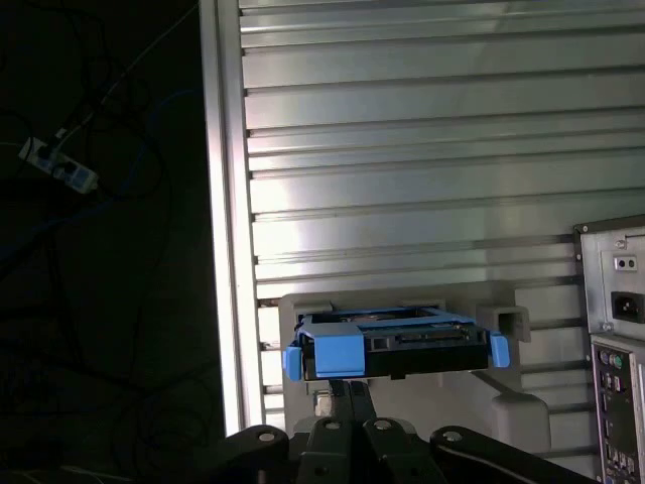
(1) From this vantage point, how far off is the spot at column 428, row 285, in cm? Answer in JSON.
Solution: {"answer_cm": 37.1}
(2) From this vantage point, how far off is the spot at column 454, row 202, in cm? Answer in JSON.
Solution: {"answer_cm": 37.8}
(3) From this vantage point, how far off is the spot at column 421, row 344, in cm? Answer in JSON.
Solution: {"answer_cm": 21.6}
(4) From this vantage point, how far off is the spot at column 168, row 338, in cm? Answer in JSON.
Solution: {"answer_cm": 119.6}
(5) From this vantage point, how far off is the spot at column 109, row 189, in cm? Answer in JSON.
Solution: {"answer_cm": 120.7}
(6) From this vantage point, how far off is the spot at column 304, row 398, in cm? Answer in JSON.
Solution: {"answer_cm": 35.4}
